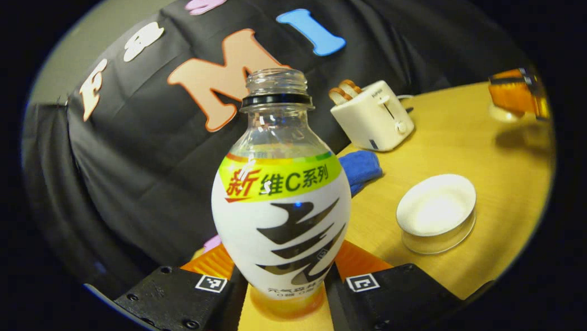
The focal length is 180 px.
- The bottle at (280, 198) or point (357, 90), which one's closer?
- The bottle at (280, 198).
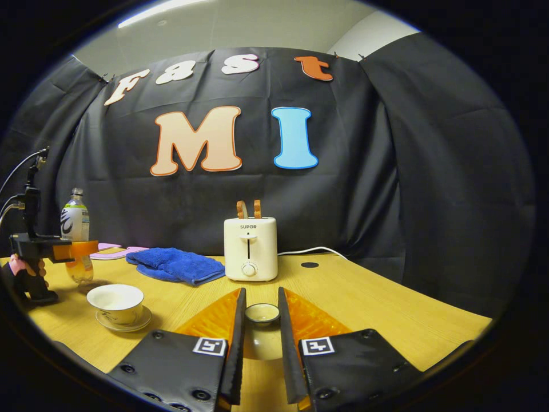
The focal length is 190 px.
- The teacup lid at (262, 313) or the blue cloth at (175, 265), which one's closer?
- The teacup lid.
